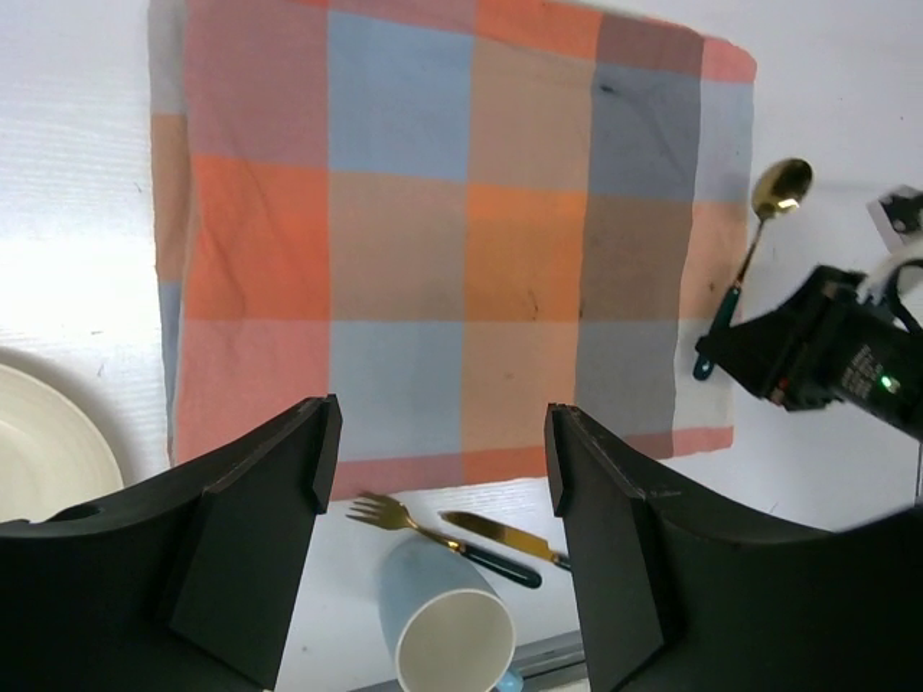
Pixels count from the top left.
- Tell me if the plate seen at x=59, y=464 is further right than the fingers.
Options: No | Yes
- No
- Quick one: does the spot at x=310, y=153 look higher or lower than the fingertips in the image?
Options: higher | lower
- higher
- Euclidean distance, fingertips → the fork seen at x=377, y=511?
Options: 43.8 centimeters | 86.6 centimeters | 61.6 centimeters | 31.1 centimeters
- 31.1 centimeters
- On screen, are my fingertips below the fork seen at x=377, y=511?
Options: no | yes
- no
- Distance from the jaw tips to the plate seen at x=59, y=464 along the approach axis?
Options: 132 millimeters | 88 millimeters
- 88 millimeters
